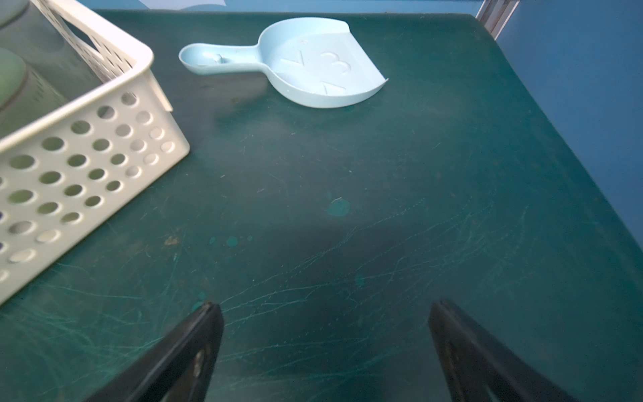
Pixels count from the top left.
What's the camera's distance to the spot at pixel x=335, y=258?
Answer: 6.7 inches
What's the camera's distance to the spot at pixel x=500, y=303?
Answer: 6.4 inches
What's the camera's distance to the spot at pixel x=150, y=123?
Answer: 6.5 inches
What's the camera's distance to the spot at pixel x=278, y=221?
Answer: 7.2 inches
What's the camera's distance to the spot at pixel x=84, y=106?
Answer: 5.0 inches
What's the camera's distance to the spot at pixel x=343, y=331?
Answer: 5.9 inches
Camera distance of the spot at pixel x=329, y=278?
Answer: 6.5 inches
